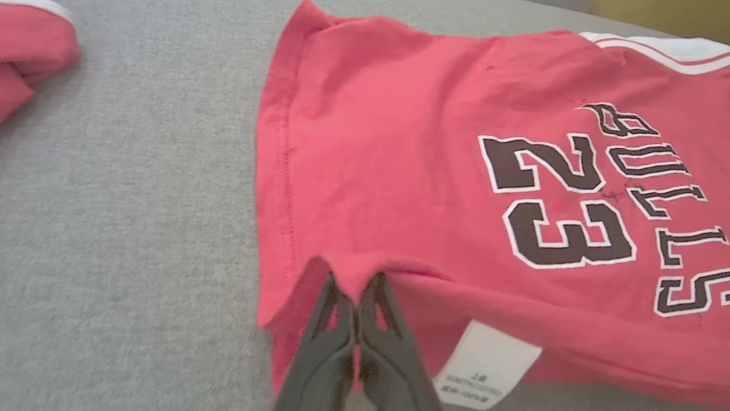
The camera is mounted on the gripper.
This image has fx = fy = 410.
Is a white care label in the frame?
Yes.

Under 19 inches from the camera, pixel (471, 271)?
Yes.

